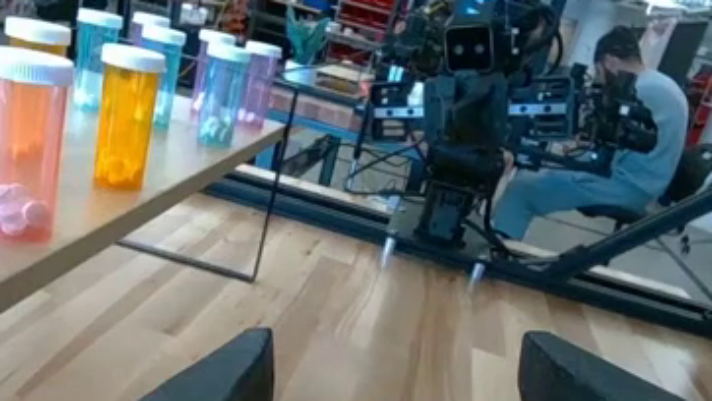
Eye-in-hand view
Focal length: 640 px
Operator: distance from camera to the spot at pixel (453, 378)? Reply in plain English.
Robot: Close to 19.8 inches.
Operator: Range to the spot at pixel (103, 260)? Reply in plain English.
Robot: Roughly 21.7 inches.
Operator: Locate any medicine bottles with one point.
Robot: (24, 136)
